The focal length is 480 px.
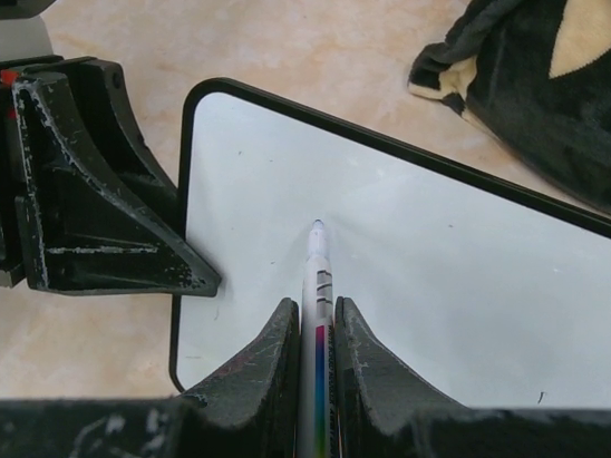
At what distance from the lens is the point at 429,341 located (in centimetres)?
21.6

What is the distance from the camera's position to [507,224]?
0.17 meters

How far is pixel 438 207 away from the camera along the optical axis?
0.608ft

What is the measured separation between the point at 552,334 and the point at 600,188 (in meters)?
0.22

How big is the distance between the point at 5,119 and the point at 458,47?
314 millimetres

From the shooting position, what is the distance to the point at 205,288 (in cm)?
24.5

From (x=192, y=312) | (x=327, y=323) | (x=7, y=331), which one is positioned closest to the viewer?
(x=327, y=323)

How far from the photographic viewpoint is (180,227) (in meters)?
0.25

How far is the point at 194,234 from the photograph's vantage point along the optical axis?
0.25m

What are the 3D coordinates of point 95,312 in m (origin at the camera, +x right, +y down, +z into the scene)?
(-0.156, 0.063, 0.366)

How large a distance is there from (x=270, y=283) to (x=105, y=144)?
0.11m

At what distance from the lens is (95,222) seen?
0.23 meters

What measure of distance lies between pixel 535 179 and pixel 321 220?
0.27 metres

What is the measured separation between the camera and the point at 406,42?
18.51 inches

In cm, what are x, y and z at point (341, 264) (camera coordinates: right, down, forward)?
(1.7, 1.6, 21.9)

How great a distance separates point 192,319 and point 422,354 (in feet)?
0.43

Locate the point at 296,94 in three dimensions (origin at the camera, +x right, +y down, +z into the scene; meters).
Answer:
(-0.008, -0.124, 0.448)

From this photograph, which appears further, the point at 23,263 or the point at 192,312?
the point at 192,312

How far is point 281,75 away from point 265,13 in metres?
0.09

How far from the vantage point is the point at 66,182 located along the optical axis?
222mm

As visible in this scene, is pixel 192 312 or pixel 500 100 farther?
pixel 500 100

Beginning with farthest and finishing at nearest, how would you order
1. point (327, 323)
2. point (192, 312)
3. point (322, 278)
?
point (192, 312)
point (322, 278)
point (327, 323)
